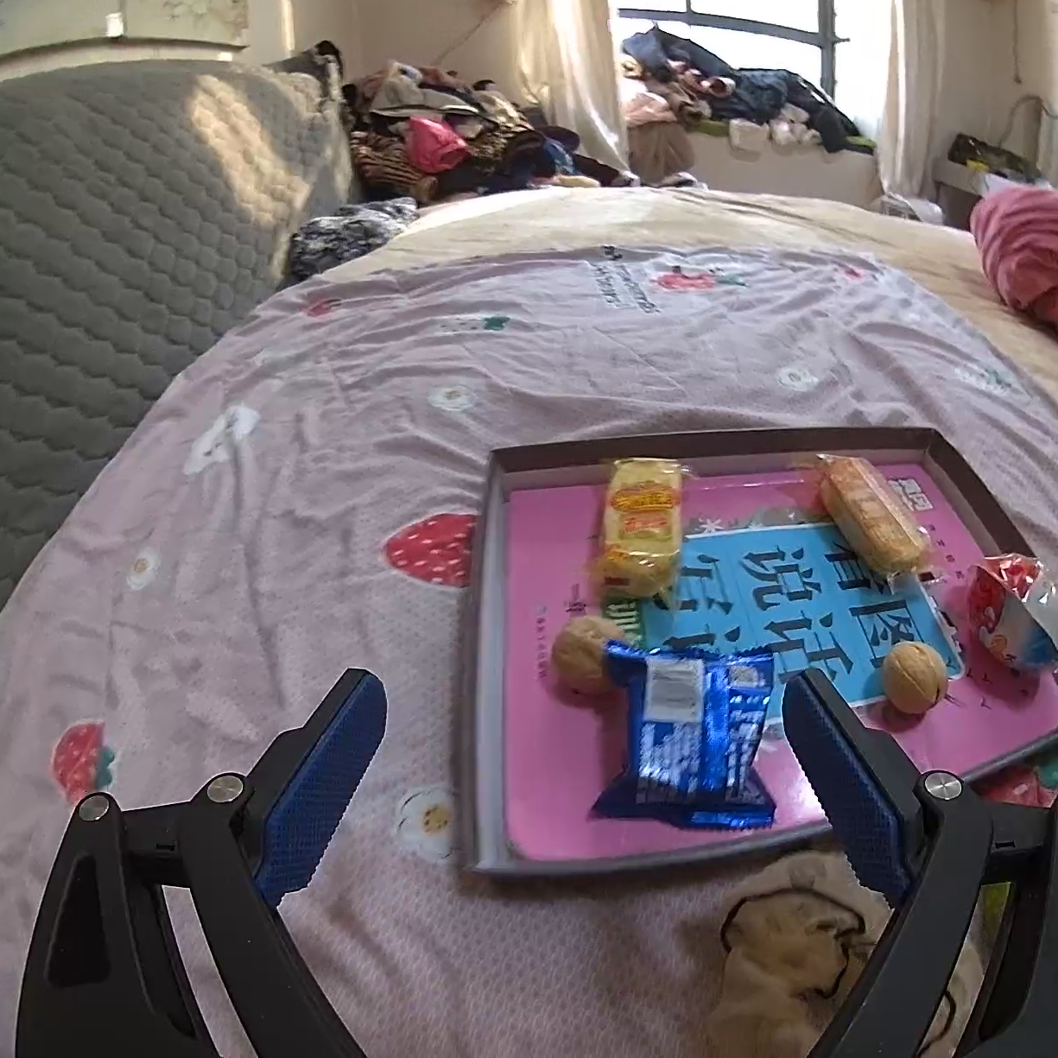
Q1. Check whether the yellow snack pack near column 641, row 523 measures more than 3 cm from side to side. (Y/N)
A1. Y.

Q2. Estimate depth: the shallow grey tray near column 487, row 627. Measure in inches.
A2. Roughly 9 in.

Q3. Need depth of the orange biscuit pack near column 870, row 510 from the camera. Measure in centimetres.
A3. Roughly 26 cm.

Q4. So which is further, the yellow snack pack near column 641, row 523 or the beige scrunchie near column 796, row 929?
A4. The yellow snack pack.

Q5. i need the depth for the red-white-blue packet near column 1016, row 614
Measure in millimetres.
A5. Roughly 189 mm.

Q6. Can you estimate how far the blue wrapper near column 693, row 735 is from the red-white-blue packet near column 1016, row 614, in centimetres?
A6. Roughly 17 cm.

